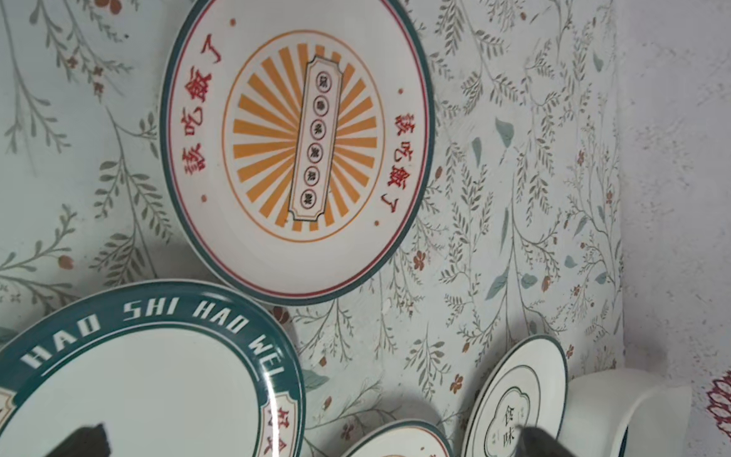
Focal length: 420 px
**Question:** Which one is farther, camera-wise: pixel (597, 46) or pixel (259, 357)?
**Answer:** pixel (597, 46)

**Question:** Which one is farther, camera-wise: pixel (590, 80) or pixel (642, 120)?
**Answer:** pixel (642, 120)

**Question:** Which one is farther, camera-wise: pixel (466, 28) or pixel (555, 409)?
**Answer:** pixel (555, 409)

**Question:** Using depth, how far is pixel (642, 120) from pixel (466, 28)? Report lengths in m. A rough figure will do.
**Answer:** 0.32 m

**Question:** please estimate depth for pixel (618, 393)
Report lengths in m. A rough figure will do.
**Answer:** 0.49 m

**Question:** In three-dimensional space, how far apart are pixel (590, 80) and pixel (618, 393)? Report lengths in m. A rough figure will do.
**Answer:** 0.31 m

